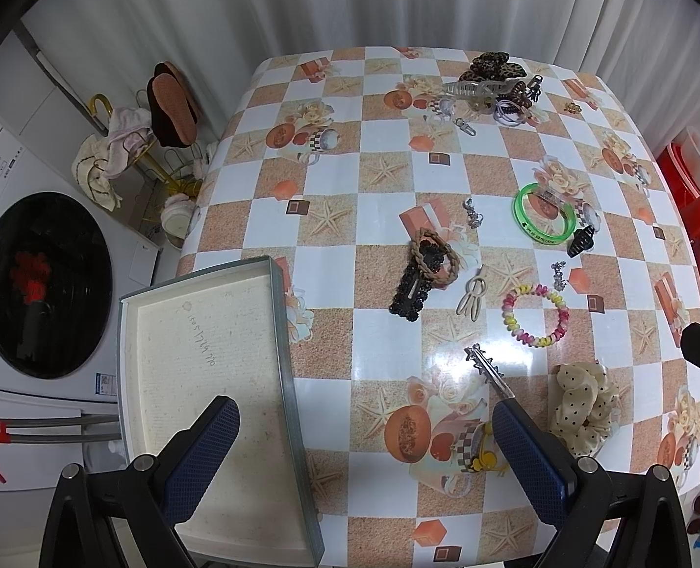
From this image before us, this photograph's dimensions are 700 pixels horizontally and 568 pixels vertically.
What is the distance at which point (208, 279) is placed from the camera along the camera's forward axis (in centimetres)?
30.4

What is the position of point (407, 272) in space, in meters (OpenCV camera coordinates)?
(0.054, -0.011, 0.282)

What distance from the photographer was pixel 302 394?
0.262 metres

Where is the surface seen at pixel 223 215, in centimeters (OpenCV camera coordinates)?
(-15.4, -8.6, 34.1)

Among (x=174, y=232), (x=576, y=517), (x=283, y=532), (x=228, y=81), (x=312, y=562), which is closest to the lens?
(x=576, y=517)

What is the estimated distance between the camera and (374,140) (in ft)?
1.163

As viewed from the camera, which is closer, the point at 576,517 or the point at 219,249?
the point at 576,517

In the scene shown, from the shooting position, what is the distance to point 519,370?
241 millimetres

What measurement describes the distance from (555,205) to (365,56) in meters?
0.420

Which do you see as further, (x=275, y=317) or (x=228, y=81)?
(x=228, y=81)

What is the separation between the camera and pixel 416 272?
0.279 metres

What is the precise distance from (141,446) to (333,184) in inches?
14.86

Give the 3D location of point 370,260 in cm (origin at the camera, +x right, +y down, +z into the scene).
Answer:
(2.0, -2.4, 29.8)

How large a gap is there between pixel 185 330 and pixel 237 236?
0.120 metres

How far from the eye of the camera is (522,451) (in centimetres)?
7.4

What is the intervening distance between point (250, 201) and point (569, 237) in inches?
14.81

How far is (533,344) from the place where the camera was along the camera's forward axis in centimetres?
24.6

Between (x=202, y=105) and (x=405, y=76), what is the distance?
0.665 m

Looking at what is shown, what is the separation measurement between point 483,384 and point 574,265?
0.567ft

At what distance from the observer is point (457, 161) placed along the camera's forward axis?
12.95 inches

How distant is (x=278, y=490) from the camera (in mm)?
228

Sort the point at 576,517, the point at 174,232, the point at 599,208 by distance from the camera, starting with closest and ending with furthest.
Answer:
the point at 576,517
the point at 599,208
the point at 174,232

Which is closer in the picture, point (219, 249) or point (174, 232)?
point (219, 249)
